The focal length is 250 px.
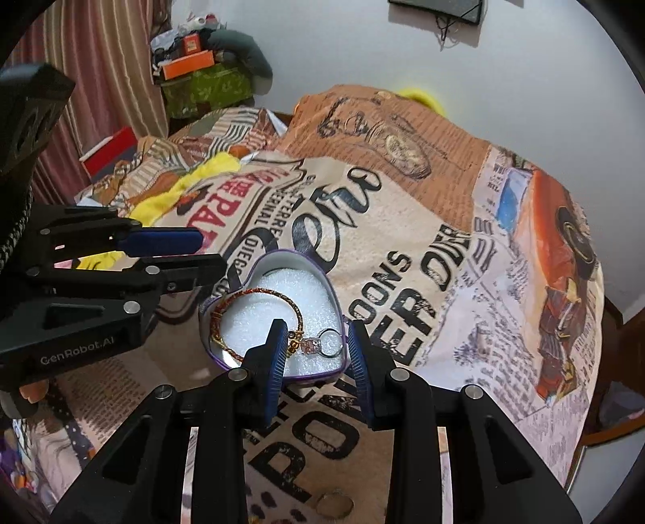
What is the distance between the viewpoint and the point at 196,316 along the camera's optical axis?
18.7cm

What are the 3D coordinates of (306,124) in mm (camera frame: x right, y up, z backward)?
(-13, 258, -400)

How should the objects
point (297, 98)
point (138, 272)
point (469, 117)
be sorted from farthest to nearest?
point (297, 98) → point (469, 117) → point (138, 272)

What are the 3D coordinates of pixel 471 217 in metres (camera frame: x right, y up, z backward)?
(0.233, 0.074, -0.312)

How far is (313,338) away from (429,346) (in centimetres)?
10.2

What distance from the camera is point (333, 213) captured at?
0.811 feet

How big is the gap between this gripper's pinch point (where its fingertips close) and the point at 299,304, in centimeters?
5.5

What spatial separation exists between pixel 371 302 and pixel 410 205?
0.146 meters

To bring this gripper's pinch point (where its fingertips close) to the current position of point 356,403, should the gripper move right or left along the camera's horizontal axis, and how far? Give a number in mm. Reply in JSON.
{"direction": "right", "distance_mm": 28}

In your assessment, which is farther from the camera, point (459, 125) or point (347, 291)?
point (459, 125)

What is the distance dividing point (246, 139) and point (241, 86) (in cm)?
85.4

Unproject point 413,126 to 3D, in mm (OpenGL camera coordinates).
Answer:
(216, 305, -450)

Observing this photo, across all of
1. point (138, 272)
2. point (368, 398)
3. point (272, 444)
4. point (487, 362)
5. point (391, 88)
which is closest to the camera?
point (368, 398)

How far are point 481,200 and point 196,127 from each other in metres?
1.022

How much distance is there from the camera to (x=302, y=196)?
0.837 ft

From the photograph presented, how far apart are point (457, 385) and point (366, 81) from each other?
133.6cm

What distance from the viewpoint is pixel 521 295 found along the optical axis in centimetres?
24.3

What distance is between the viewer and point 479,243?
0.240 m

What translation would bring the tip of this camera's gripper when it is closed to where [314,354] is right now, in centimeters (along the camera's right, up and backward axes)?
(-0.1, -2.3, -3.1)

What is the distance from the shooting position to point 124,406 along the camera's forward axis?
124 millimetres

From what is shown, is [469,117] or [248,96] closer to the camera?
[469,117]

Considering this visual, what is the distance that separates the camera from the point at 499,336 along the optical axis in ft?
0.589

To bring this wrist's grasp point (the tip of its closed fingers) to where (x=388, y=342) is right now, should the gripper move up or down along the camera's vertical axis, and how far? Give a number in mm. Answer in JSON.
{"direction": "down", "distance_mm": 26}

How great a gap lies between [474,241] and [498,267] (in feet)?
0.161

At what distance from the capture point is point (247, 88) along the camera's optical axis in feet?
4.137

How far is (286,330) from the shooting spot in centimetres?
11.5

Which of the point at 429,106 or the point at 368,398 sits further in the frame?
the point at 429,106
